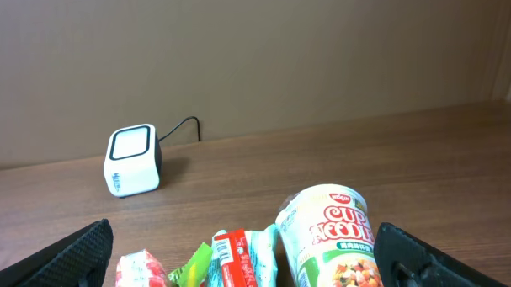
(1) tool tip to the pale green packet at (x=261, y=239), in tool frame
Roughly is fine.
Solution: 2cm to the right, 15cm down, 15cm forward
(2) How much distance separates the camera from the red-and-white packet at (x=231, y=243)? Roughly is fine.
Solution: approximately 29cm
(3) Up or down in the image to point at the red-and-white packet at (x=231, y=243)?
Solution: down
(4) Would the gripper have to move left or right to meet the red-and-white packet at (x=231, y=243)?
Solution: left
